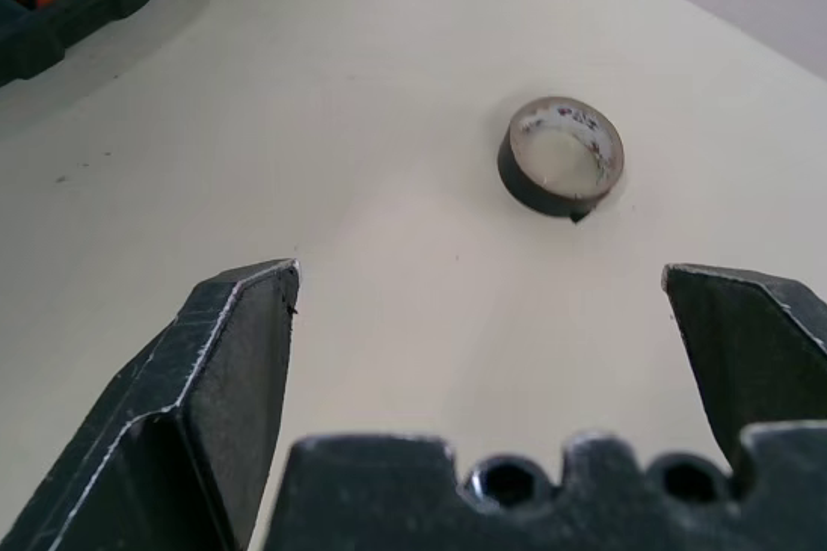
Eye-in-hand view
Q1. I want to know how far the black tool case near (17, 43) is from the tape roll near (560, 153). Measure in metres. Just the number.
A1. 0.211

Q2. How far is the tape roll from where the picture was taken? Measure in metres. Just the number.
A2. 0.270

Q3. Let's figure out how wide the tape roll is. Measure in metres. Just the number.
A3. 0.050

